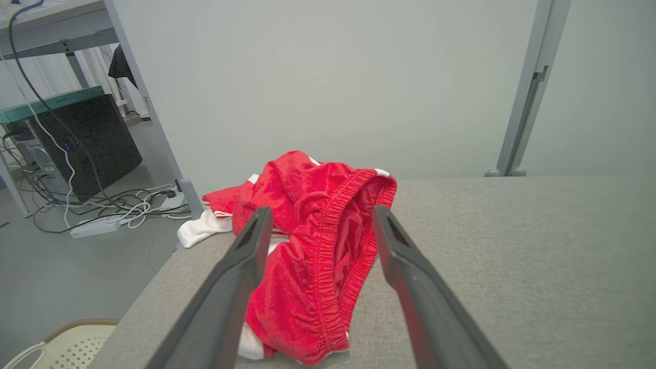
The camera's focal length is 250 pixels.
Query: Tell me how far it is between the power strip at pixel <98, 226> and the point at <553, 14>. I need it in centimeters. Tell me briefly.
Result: Close to 165.0 cm.
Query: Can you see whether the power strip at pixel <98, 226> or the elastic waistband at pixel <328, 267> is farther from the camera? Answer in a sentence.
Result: The power strip is farther.
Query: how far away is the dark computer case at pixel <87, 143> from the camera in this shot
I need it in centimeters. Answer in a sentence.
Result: I'd say 118.3 cm.
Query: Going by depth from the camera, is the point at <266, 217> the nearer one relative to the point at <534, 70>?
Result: yes
